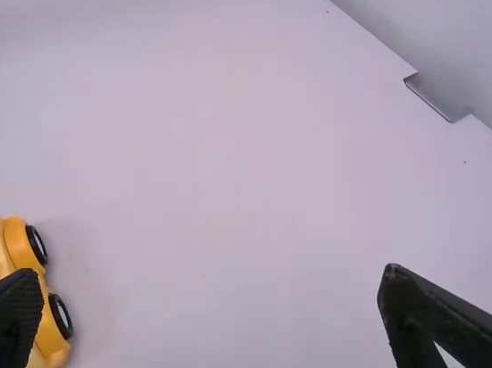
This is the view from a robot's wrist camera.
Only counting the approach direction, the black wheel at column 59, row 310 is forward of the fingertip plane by 0.07 meters.
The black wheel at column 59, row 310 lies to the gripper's left.
